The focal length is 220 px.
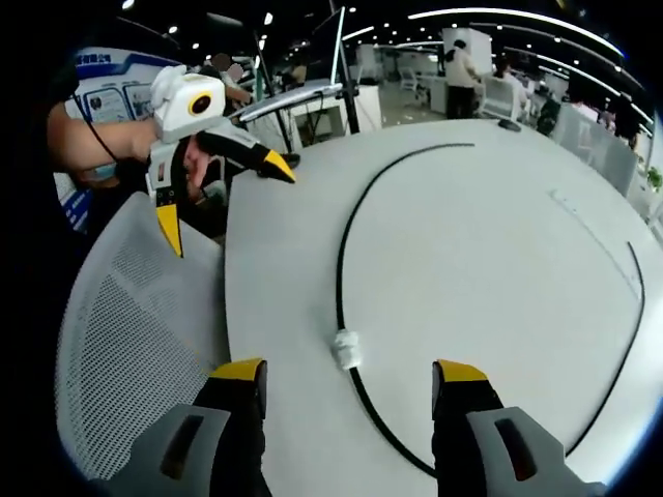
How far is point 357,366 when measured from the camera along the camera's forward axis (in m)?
0.167

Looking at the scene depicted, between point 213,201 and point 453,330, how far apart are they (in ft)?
3.063

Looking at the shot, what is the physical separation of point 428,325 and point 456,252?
98 mm

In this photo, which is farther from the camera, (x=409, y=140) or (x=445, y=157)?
(x=409, y=140)

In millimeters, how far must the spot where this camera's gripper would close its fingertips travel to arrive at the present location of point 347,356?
34

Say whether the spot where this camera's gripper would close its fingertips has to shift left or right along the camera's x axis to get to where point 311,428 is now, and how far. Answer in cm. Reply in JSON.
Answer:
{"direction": "left", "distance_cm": 2.8}

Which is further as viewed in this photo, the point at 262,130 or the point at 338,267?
the point at 262,130

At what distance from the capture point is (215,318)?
23.3cm

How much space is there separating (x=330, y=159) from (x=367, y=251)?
0.278 meters

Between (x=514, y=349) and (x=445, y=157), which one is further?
(x=445, y=157)

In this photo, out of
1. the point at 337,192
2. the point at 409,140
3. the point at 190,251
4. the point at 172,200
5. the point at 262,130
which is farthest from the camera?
the point at 262,130

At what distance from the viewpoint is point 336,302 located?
8.32 inches

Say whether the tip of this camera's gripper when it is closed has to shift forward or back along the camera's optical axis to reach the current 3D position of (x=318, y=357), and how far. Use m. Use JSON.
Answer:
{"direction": "forward", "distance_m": 0.051}

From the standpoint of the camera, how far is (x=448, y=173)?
0.342 meters

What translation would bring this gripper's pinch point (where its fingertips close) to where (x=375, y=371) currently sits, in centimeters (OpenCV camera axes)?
(2.4, 3.2, 3.6)

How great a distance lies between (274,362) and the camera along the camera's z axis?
178 mm

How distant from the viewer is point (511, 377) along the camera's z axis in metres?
0.126

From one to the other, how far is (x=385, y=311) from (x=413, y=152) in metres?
0.353

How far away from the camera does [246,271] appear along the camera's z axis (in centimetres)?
25.9

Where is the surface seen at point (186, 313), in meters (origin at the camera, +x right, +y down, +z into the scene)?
(-0.185, 0.067, 0.208)

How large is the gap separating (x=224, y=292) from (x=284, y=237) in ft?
0.372

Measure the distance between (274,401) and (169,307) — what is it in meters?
0.161

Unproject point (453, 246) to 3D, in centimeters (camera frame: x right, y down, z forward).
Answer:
(13.0, -1.2, 23.3)

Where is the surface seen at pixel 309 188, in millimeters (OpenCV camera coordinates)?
(-56, -118, 364)

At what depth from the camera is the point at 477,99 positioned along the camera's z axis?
2011 millimetres

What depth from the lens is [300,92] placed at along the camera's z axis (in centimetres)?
42.8

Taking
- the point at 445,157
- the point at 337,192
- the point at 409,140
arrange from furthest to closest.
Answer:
the point at 409,140
the point at 445,157
the point at 337,192
